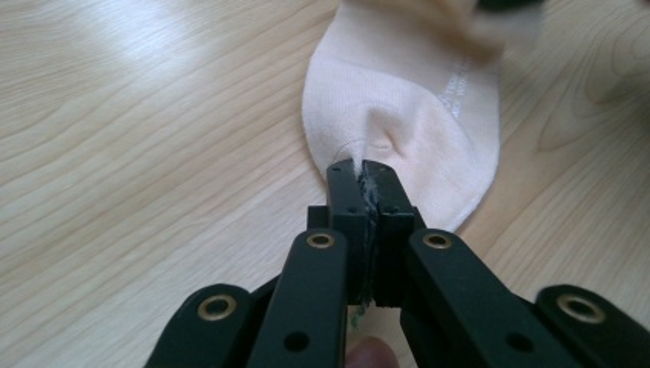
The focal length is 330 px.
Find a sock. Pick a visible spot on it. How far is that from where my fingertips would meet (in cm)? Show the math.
Where the fingertips would meet: pixel (353, 206), depth: about 11.4 cm
Sock: pixel (400, 98), depth: about 12.4 cm
Ahead = object depth - fingertip depth = 12.4 - 11.4 = 1.0 cm
Right of the fingertips: about 1.9 cm
Down from the fingertips: about -3.9 cm
Straight-line distance = sqrt(ahead^2 + right^2 + down^2) = sqrt(1.0^2 + 1.9^2 + (-3.9)^2) = 4.5 cm
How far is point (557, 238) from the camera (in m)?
0.118
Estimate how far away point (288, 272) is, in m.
0.063
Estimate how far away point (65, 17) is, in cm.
14.7
